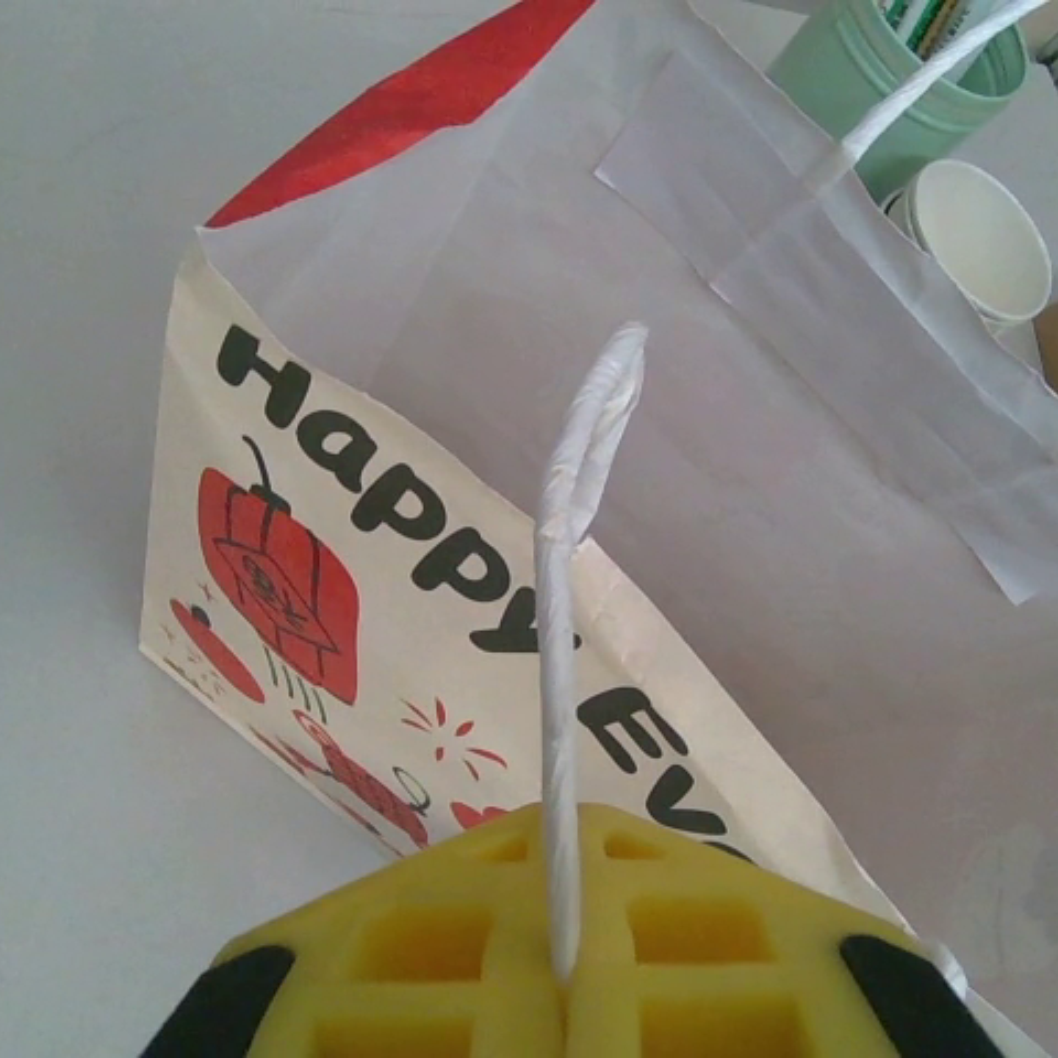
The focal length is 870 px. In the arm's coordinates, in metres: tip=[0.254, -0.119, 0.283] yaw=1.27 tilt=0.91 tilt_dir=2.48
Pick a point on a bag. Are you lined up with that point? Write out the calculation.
Bag: at (838, 479)
Spot straight below the gripper: (274, 873)
Gap right in the image ≈ 0.110 m
Gap up in the image ≈ 0.094 m
Image right, in the arm's axes = (cos(yaw), sin(yaw)) = (cos(1.27), sin(1.27)) = (0.296, 0.955)
Image up, in the arm's axes = (-sin(yaw), cos(yaw)) = (-0.955, 0.296)
Move = gap right * image right + gap up * image up = 0.110 * (0.296, 0.955) + 0.094 * (-0.955, 0.296) = (-0.057, 0.133) m
New position = tip + move = (0.254, -0.119) + (-0.057, 0.133) = (0.197, 0.014) m
Distance to move = sqrt((-0.057)^2 + 0.133^2) = 0.145 m
Lined up (within 0.02 m)? 0.145 >= 0.02, so no
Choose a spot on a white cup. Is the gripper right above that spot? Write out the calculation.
White cup: at (955, 210)
Spot straight below the gripper: (274, 873)
Gap right in the image ≈ 0.265 m
Gap up in the image ≈ 0.290 m
Image right, in the arm's axes = (cos(yaw), sin(yaw)) = (cos(1.27), sin(1.27)) = (0.296, 0.955)
Image up, in the arm's axes = (-sin(yaw), cos(yaw)) = (-0.955, 0.296)
Move = gap right * image right + gap up * image up = 0.265 * (0.296, 0.955) + 0.290 * (-0.955, 0.296) = (-0.199, 0.339) m
New position = tip + move = (0.254, -0.119) + (-0.199, 0.339) = (0.055, 0.220) m
Distance to move = sqrt((-0.199)^2 + 0.339^2) = 0.393 m
Lined up (within 0.02 m)? 0.393 >= 0.02, so no
